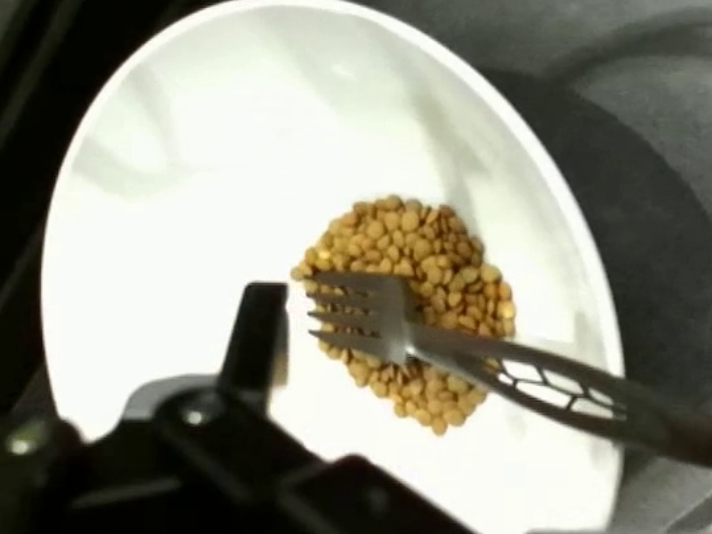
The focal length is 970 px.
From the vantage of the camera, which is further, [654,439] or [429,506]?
[654,439]

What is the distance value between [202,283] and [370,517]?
0.209 meters

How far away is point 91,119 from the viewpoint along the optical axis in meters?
0.257

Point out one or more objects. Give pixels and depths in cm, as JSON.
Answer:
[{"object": "white bowl", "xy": [193, 184], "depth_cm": 27.9}, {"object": "metal fork", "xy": [485, 357], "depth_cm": 22.1}]

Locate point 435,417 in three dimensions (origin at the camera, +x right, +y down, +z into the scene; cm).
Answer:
(2.3, 4.3, 28.1)

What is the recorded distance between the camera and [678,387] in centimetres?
26.1

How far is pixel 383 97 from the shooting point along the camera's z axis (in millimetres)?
244

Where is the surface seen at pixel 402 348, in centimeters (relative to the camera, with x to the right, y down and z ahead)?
(1.2, 2.1, 25.3)

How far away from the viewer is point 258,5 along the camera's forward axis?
0.221 metres

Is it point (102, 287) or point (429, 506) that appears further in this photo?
point (102, 287)

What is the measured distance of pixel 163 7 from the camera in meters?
0.283

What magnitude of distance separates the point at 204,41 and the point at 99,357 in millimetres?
102

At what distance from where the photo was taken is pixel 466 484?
0.894ft

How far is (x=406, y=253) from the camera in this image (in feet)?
0.867

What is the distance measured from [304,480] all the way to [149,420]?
27mm

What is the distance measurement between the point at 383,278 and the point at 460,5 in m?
0.085

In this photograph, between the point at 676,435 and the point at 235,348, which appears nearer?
the point at 235,348

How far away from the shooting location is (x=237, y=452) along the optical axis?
10.7 centimetres
